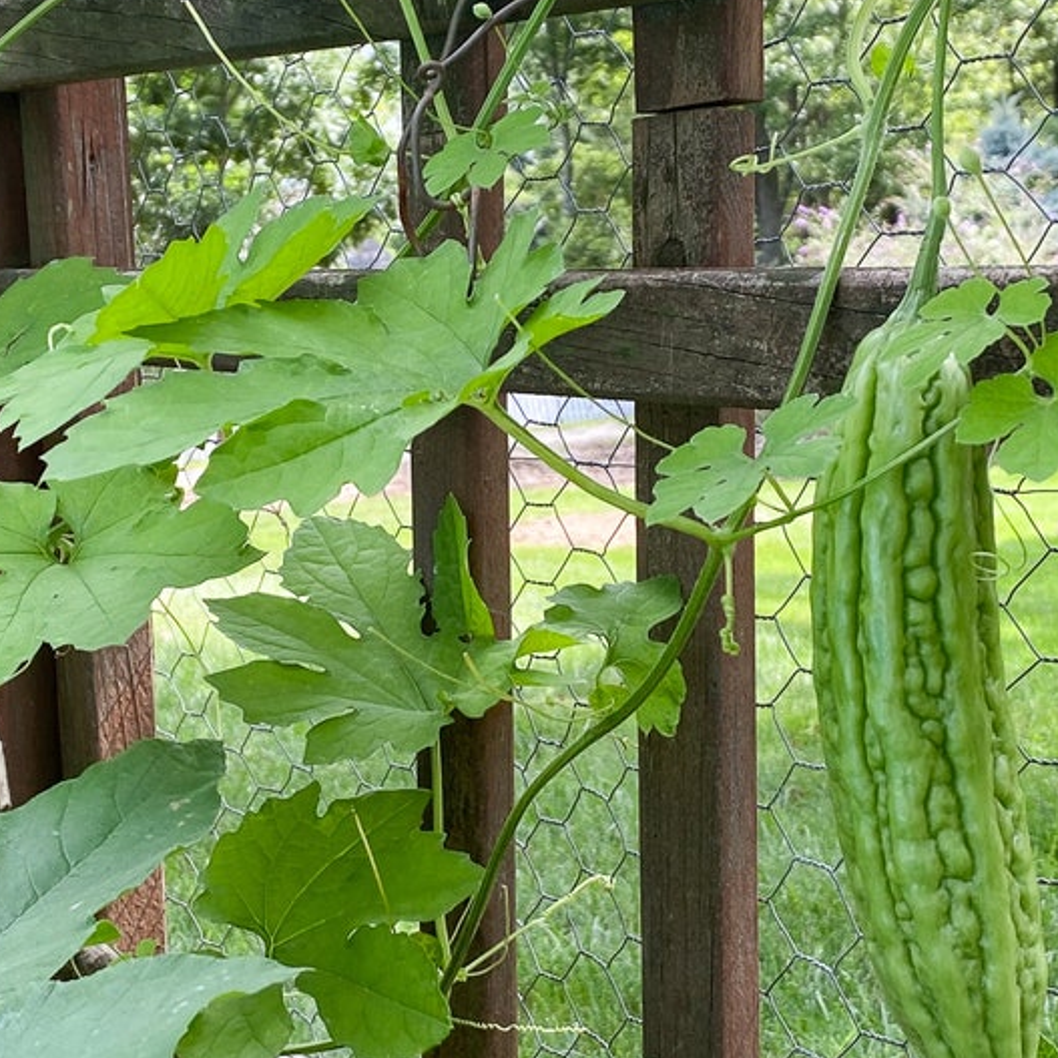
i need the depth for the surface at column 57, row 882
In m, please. 0.703m.
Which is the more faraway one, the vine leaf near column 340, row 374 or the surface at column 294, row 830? The surface at column 294, row 830.
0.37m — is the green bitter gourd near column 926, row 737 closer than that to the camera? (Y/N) N.
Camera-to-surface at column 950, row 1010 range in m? 0.639m.
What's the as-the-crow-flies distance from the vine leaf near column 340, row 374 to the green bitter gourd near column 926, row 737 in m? 0.176m.
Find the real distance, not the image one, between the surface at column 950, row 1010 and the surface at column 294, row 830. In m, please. 0.249m.
